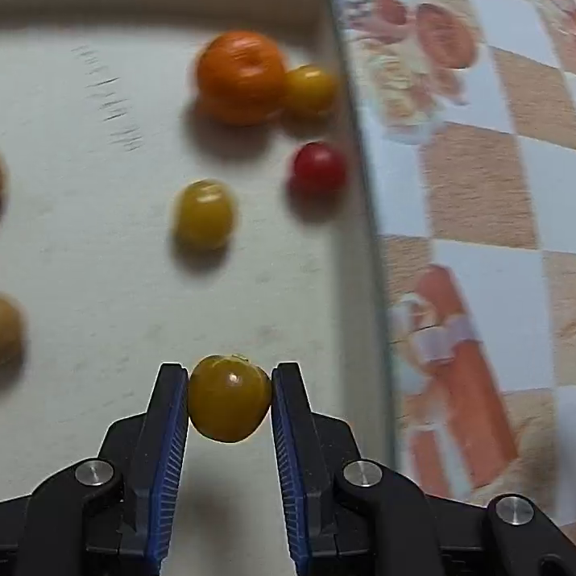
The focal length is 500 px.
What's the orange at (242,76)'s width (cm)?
4 cm

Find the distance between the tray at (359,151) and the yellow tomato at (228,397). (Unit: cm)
11 cm

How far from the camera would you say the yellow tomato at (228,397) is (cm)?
11 cm

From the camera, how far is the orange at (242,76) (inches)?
7 in

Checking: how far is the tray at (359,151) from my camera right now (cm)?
18 cm

